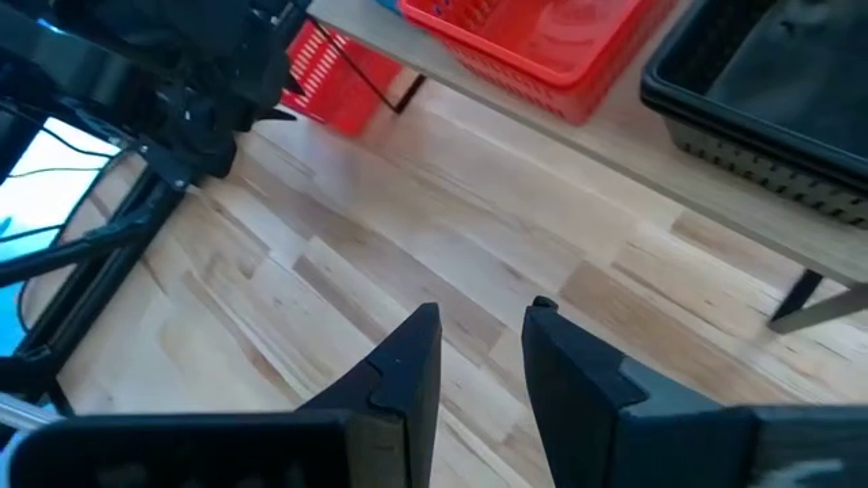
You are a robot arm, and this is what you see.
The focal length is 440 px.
Q: State whether the red basket at (552, 48) appears left or right of the gripper.
A: right
Q: what's the side-to-side gap from the fingers to the black leg at (806, 285)
[inches]
A: 9.7 inches to the right
Q: How far from the tips of my gripper is the black basket at (815, 174) in inches?
A: 5.3 inches
Q: what's the forward distance to the black leg at (806, 285) from the fingertips along the approach axis
[inches]
A: 7.1 inches
Q: Measured only along the gripper's pointing direction, how far away from the fingertips is the red basket at (552, 48) in inches?
A: 7.4 inches
